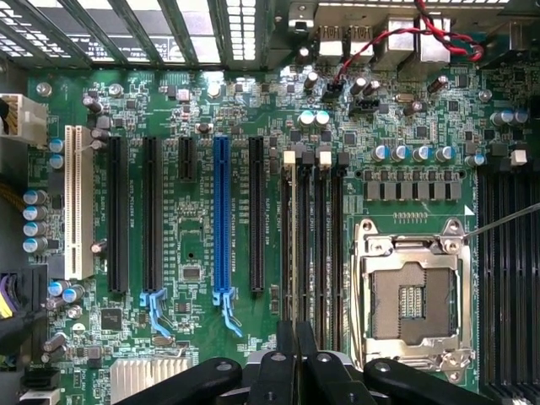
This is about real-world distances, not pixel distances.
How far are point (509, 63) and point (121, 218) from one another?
0.849 ft

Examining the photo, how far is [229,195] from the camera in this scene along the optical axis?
19.7 centimetres

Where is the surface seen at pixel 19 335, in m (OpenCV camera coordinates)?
(-0.110, 0.057, 0.145)

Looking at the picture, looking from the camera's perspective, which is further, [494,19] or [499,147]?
[499,147]

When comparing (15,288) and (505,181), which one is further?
(505,181)

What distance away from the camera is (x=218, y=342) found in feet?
0.657

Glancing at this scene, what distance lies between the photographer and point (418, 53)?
0.590 ft

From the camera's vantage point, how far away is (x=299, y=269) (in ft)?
0.662

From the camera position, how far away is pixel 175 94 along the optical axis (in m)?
0.201

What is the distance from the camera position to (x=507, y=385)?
0.204 metres

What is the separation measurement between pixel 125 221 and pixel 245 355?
10.8cm

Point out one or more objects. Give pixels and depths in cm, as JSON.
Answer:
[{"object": "ram", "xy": [291, 245], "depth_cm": 20.1}, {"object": "square metal CPU socket", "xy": [413, 292], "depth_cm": 20.4}]

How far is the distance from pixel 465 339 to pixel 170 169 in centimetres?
21.1

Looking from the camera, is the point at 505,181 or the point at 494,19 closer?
the point at 494,19

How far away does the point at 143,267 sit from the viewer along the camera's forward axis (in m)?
0.195

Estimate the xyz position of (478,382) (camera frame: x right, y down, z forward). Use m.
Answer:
(0.132, 0.111, 0.207)

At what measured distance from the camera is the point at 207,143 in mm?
202

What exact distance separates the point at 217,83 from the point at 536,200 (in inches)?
8.42
